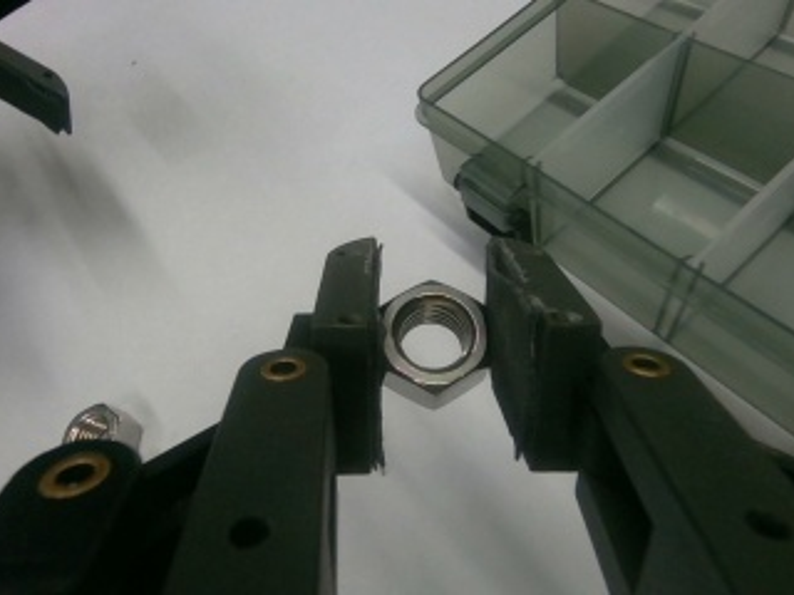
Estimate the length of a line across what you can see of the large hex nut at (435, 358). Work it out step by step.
Physical size ≈ 2.2 cm
Endpoints: (435, 283), (435, 407)
Size in the image = 407 - 283 = 124 px
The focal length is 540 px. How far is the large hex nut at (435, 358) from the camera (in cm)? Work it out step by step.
Distance = focal length * physical size / size in the image = 540 * 2.2 / 124 = 9.6 cm
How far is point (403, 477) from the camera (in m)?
0.156
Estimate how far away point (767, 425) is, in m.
0.137
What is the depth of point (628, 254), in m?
0.133
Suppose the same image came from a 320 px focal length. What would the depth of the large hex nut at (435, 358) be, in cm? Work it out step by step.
Distance = focal length * physical size / size in the image = 320 * 2.2 / 124 = 5.7 cm
